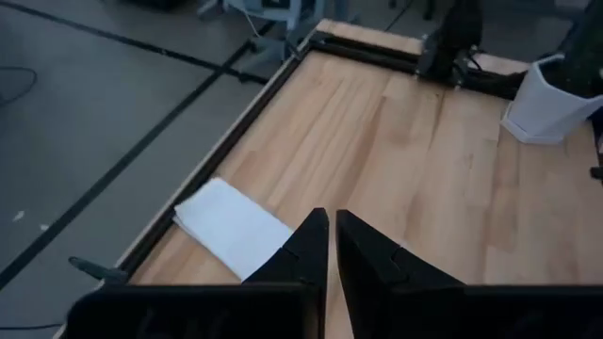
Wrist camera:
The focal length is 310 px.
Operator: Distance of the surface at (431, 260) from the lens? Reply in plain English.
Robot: 51 cm from the camera.
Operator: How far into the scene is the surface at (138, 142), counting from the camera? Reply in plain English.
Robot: It's 181 cm away.
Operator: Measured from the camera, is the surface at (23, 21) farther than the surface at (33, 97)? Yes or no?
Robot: yes
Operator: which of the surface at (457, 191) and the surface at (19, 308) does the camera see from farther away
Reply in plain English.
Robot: Looks like the surface at (19, 308).
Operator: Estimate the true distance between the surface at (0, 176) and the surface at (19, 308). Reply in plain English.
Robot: My estimate is 82 cm.
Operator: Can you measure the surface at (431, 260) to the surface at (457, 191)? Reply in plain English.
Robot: 16 cm or so.
